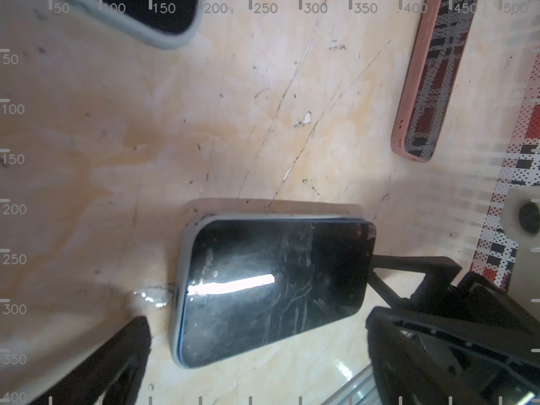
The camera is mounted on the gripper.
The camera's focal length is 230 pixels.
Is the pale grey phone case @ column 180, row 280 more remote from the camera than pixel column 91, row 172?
Yes
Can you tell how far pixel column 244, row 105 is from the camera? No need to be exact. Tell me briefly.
Roughly 11 cm.
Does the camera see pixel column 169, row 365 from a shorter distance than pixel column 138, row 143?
No
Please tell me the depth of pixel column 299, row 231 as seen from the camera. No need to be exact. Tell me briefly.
Estimated at 13 cm.
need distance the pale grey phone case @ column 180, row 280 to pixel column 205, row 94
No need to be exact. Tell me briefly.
Roughly 8 cm.
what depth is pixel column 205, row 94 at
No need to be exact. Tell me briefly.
10 cm, roughly.
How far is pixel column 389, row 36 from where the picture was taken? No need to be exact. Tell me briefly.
17 cm, roughly.
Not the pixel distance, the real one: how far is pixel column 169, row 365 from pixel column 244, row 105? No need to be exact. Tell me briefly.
Straight line: 13 cm.
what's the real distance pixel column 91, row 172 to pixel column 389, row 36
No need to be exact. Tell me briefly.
Best guess: 20 cm.
